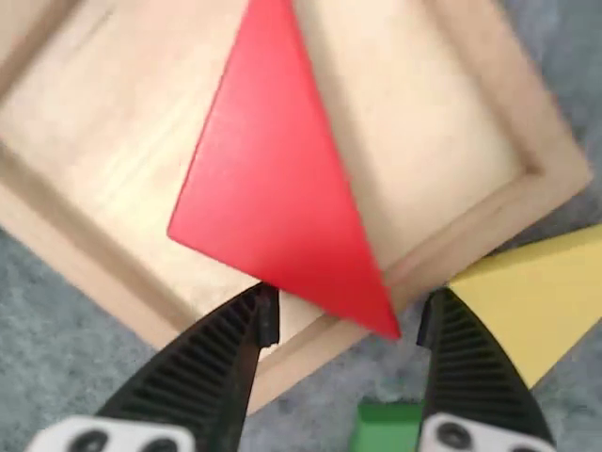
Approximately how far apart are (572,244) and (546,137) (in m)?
0.029

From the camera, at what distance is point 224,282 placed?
123mm

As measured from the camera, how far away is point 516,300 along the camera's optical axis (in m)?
0.116

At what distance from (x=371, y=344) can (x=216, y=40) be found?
98 mm

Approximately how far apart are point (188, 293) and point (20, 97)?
0.065 meters

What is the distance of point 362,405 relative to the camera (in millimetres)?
145

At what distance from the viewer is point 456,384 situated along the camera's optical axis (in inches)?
3.39

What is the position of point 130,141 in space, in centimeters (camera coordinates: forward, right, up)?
(10.7, -4.5, 2.1)

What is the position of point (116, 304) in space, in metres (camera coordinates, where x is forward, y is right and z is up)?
(0.118, -0.053, -0.022)

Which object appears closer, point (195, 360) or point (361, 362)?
point (195, 360)

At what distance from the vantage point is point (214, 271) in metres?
0.121

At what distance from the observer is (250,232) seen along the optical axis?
4.27 inches

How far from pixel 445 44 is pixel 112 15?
0.247ft

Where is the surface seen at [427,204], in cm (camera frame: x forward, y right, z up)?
(11.4, 3.2, 0.6)

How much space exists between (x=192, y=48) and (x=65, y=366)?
109 mm

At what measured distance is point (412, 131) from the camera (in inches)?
4.20

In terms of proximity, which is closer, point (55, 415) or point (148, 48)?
point (148, 48)

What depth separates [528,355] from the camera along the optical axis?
0.402ft

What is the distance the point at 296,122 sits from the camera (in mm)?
97

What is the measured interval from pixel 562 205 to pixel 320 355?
81 mm

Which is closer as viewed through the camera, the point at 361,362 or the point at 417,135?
the point at 417,135
